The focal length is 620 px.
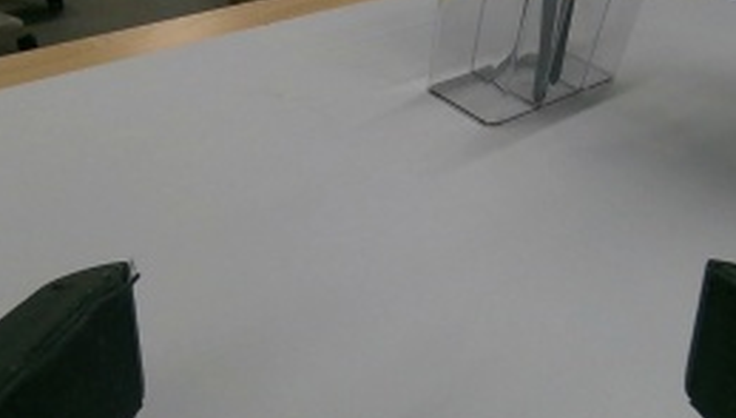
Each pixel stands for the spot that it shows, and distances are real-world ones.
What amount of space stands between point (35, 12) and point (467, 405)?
85.73 inches

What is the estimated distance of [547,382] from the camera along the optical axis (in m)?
0.225

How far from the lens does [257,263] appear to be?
0.267m

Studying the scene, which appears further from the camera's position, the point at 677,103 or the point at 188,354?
the point at 677,103

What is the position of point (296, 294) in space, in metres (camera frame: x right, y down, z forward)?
(-0.030, 0.036, 0.253)

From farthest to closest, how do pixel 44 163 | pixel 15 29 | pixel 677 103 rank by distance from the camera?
pixel 15 29
pixel 677 103
pixel 44 163

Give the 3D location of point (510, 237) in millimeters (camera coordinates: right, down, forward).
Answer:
(66, 14, 290)

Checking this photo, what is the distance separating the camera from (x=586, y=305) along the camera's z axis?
0.847ft

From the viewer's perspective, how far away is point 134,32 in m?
0.486

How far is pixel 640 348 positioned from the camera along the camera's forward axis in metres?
0.241

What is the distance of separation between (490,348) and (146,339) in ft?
0.433

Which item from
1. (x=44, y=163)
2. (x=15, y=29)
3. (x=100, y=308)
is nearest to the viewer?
(x=100, y=308)

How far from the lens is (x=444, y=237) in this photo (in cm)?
28.7

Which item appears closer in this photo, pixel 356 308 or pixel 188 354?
pixel 188 354

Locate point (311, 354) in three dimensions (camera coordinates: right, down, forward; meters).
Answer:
(-0.022, 0.055, 0.230)

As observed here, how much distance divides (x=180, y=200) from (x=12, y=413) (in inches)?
9.69

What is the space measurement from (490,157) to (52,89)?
265 mm

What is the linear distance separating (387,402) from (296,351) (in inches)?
1.58

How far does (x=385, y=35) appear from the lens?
46.8 cm

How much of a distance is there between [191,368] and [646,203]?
0.236 metres

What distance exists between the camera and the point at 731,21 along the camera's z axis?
1.729 ft

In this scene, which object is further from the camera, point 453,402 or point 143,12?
point 143,12

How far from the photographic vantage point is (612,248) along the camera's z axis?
0.288 meters
